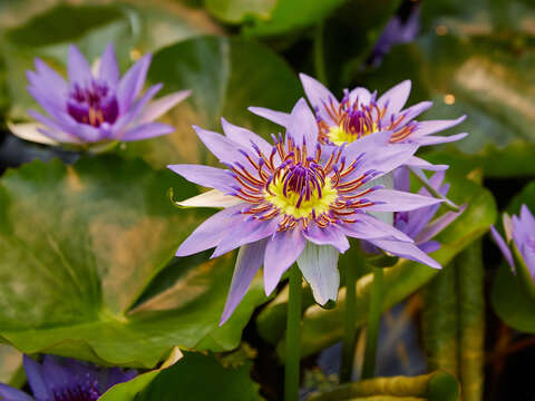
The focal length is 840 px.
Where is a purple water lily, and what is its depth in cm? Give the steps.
Location: (295, 202)
Endpoints: (182, 204), (438, 199)
Size in pixels = sqrt((438 - 182)^2 + (204 - 199)^2) = 256 px
True size ≈ 10.6 cm
Distance from the camera = focal length * true size / size in pixels = 840 * 10.6 / 256 = 34.8 cm
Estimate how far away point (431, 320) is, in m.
0.47
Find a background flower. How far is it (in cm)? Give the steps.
Location: (95, 101)
Endpoints: (10, 126), (188, 93)
Size in pixels = sqrt((188 - 10)^2 + (126 - 93)^2) = 181 px
True size ≈ 10.9 cm
Distance from the camera = focal length * true size / size in pixels = 840 * 10.9 / 181 = 50.6 cm
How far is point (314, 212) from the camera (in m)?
0.35
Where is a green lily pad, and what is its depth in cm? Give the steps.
Location: (394, 276)
Endpoints: (278, 348), (494, 203)
Size in pixels = sqrt((494 - 278)^2 + (348 - 203)^2) = 260 px
True size ≈ 13.7 cm
Distance from the camera = focal length * true size / size in pixels = 840 * 13.7 / 260 = 44.3 cm
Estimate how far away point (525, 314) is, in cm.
46.2
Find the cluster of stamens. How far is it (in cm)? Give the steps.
Location: (300, 185)
Endpoints: (233, 177), (376, 188)
Size in pixels = sqrt((376 - 233)^2 + (188 - 177)^2) = 143 px
True size ≈ 6.0 cm
Distance from the camera = focal length * true size / size in pixels = 840 * 6.0 / 143 = 35.2 cm
